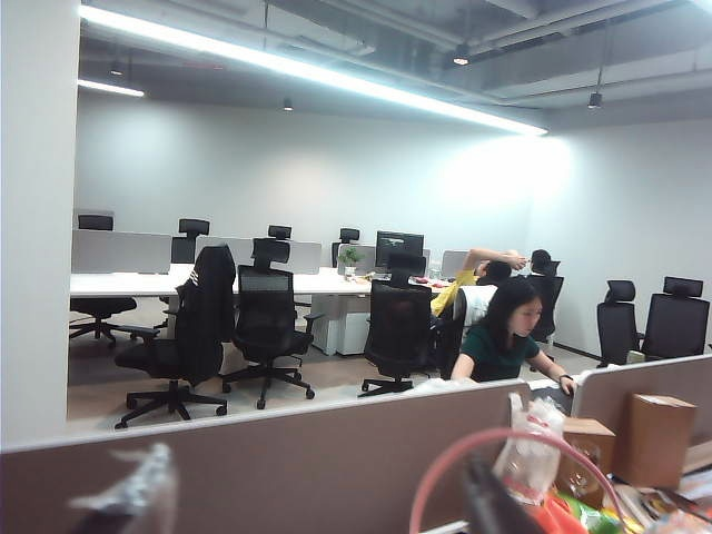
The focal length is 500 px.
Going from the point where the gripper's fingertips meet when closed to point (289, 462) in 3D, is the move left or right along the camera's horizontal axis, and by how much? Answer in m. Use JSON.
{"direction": "left", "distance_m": 0.124}

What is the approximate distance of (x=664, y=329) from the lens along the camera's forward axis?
14.322 ft

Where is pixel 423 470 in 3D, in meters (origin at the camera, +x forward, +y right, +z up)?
(1.065, 0.121, -0.424)

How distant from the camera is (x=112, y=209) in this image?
567.0cm

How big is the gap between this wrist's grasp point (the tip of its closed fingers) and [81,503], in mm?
803

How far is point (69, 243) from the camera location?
2246 mm

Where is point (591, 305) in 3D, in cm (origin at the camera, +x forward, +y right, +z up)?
(554.1, 246.7, -40.3)

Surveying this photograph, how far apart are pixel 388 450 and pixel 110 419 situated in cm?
272.5

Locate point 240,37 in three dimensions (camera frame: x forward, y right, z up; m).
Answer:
(4.676, -1.149, 2.132)

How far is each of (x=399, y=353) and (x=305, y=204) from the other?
3.318 meters

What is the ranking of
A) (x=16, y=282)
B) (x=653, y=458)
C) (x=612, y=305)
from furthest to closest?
(x=612, y=305)
(x=16, y=282)
(x=653, y=458)

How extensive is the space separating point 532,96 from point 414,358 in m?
3.586

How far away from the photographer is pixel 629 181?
17.541 feet

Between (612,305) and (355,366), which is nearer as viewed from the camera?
(612,305)

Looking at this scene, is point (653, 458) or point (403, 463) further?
point (653, 458)

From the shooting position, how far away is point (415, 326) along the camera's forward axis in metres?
3.652

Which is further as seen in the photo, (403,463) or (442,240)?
(442,240)

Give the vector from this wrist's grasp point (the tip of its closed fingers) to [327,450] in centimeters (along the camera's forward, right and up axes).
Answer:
(83.6, -6.1, -29.6)

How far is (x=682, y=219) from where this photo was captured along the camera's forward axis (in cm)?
481.3

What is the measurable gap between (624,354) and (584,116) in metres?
3.474

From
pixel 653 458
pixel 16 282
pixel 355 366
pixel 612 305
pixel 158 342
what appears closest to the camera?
pixel 653 458

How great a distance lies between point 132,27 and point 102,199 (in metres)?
2.400

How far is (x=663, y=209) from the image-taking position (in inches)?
196.06

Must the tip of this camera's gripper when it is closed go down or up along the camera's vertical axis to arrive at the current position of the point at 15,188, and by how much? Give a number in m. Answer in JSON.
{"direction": "up", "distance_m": 0.347}

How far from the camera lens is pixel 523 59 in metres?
5.584

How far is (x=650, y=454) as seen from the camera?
136.4 centimetres

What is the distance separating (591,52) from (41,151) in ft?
15.395
